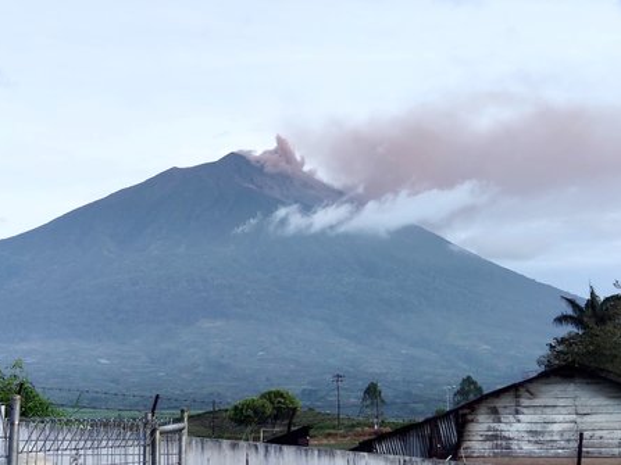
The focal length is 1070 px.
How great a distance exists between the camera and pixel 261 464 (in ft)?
59.3

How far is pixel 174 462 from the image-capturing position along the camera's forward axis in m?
15.5

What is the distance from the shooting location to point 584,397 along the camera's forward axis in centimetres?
2502

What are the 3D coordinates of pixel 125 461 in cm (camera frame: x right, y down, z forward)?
(-246, 306, 1431)

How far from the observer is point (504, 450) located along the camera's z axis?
25.2 metres

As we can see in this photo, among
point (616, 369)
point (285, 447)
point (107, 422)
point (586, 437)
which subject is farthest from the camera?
point (616, 369)

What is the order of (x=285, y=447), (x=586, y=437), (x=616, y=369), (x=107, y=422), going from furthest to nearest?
(x=616, y=369) → (x=586, y=437) → (x=285, y=447) → (x=107, y=422)

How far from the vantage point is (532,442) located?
25116 mm

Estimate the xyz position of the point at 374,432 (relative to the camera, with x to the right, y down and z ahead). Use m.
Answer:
(4.55, 14.23, 76.14)

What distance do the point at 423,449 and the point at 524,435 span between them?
2.72 m

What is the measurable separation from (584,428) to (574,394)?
0.79m

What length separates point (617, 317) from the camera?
67.0 meters

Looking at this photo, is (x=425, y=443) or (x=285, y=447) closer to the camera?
(x=285, y=447)

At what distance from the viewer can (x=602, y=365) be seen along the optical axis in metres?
59.7

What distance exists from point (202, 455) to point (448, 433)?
10.6 metres

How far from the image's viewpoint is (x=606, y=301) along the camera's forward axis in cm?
7097

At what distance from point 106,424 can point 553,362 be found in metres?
58.2

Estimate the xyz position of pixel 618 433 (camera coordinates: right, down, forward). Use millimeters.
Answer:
(7132, 4657, 24688)

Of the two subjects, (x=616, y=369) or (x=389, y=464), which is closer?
(x=389, y=464)

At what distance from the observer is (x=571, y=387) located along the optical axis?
25.1 m

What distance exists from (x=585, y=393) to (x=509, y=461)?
7.88 ft

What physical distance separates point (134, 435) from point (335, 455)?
5.39 meters

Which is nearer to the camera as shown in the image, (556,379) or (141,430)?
(141,430)
